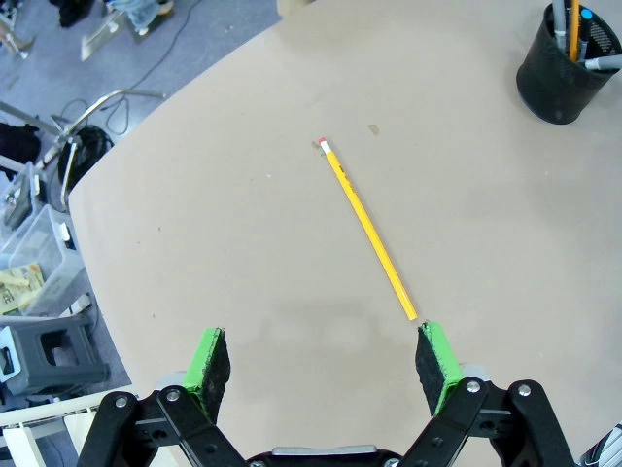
### Nearer to camera: the spot at (501,373), or the spot at (61,123)?
(A) the spot at (61,123)
(B) the spot at (501,373)
B

### The spot at (316,186) — depth?
(A) 0.175 m
(B) 0.328 m
B

### Distance of the spot at (335,309) from the lens?
(A) 0.308 m
(B) 0.506 m
A

